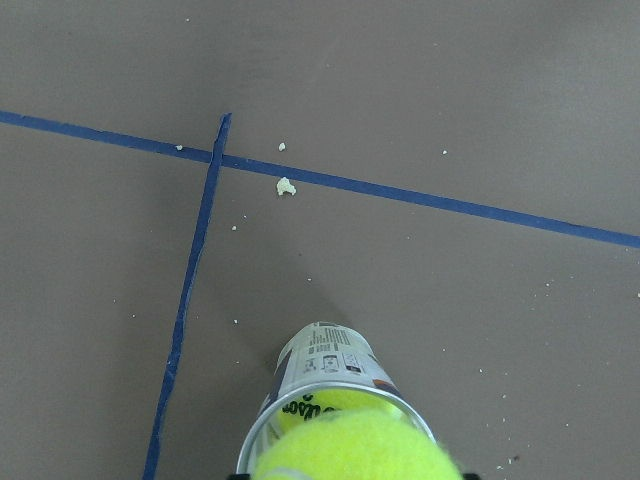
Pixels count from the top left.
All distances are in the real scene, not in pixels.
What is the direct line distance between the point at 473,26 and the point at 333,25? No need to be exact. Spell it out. Twelve centimetres
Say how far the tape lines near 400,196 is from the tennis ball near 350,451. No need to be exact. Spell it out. Twenty-seven centimetres
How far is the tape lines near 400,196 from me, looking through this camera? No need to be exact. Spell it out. Thirty-nine centimetres
